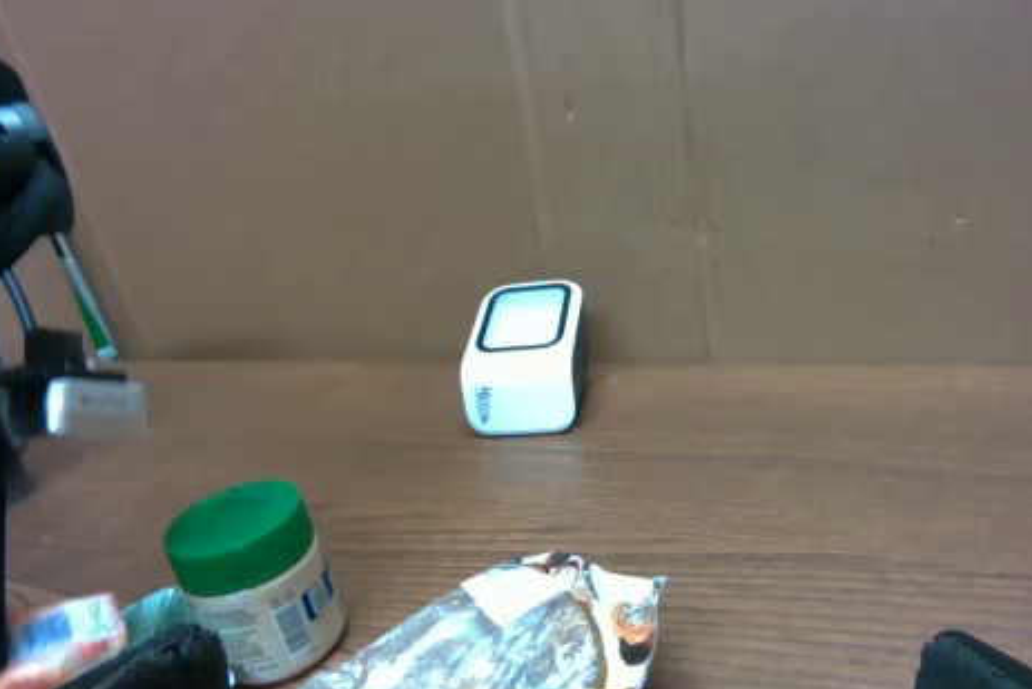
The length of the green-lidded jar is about ten centimetres.
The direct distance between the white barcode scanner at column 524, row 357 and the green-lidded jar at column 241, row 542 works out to twenty-seven centimetres.
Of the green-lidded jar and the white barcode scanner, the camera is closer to the green-lidded jar.
